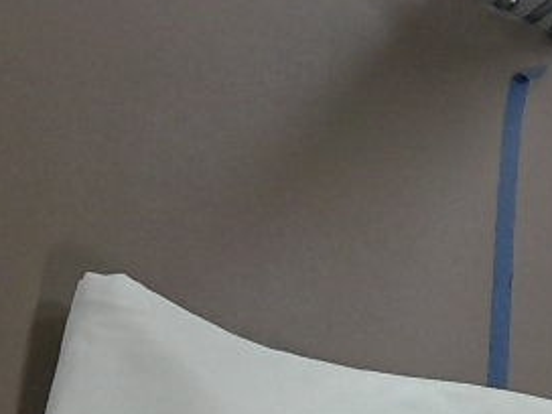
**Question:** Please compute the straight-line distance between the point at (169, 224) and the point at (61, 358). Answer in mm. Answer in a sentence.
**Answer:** The direct distance between the point at (169, 224) and the point at (61, 358) works out to 64 mm.

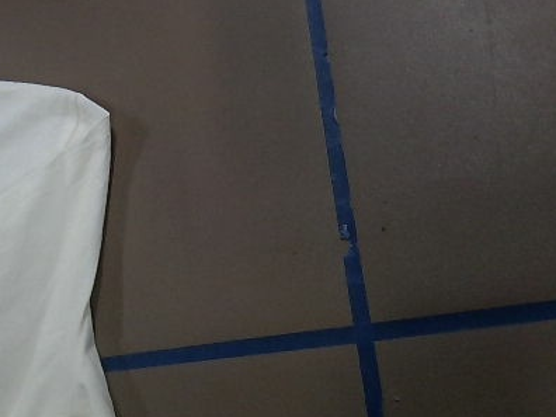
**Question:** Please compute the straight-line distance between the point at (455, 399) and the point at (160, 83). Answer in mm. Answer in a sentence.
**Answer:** The direct distance between the point at (455, 399) and the point at (160, 83) works out to 274 mm.

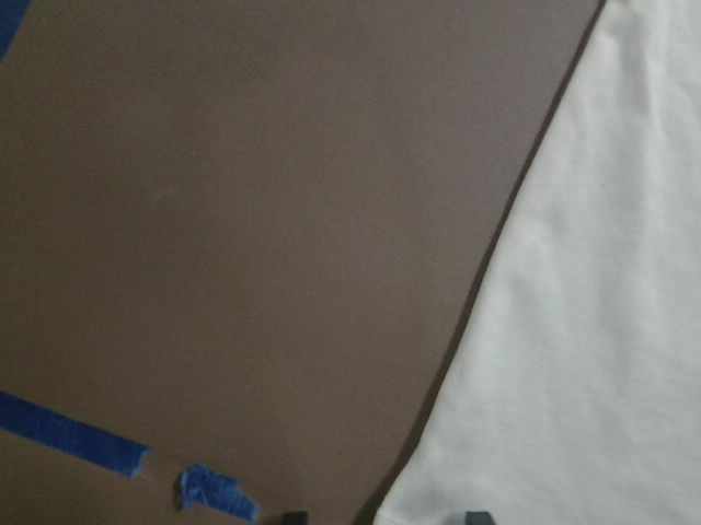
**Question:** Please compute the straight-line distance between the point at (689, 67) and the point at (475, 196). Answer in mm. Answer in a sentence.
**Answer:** The direct distance between the point at (689, 67) and the point at (475, 196) works out to 87 mm.

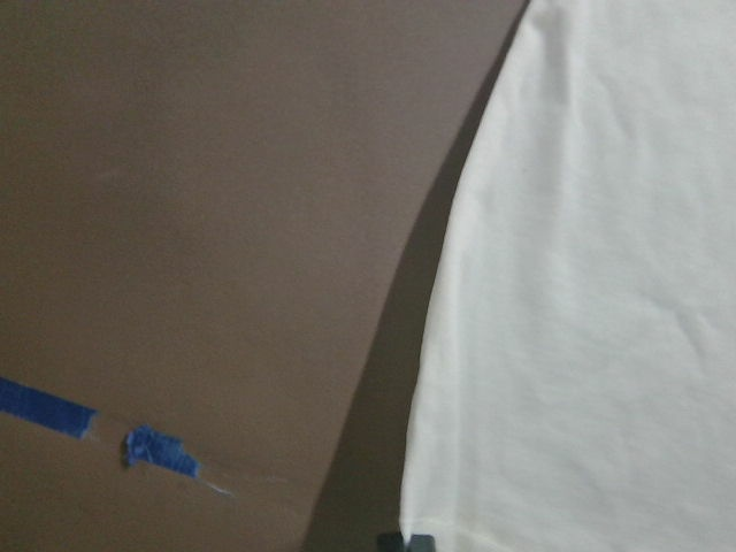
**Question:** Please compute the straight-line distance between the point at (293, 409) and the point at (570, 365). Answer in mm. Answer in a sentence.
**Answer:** The direct distance between the point at (293, 409) and the point at (570, 365) works out to 97 mm.

